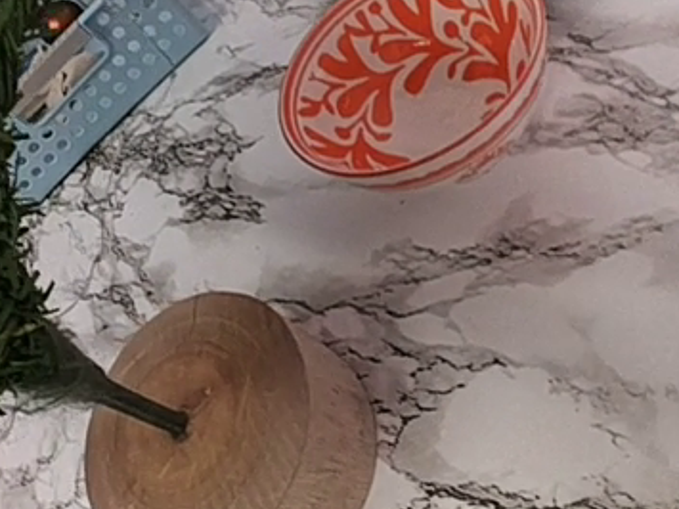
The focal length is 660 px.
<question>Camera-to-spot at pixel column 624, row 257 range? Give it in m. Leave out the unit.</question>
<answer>0.225</answer>
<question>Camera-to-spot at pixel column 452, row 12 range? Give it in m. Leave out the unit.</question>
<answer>0.278</answer>
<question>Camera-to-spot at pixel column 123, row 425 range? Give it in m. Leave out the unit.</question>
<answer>0.243</answer>
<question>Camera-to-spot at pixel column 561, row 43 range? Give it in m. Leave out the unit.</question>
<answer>0.283</answer>
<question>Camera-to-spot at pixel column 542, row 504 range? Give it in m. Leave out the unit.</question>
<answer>0.200</answer>
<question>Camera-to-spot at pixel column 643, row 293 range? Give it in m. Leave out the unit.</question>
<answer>0.215</answer>
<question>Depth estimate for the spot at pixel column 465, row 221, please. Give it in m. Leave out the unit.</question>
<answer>0.268</answer>
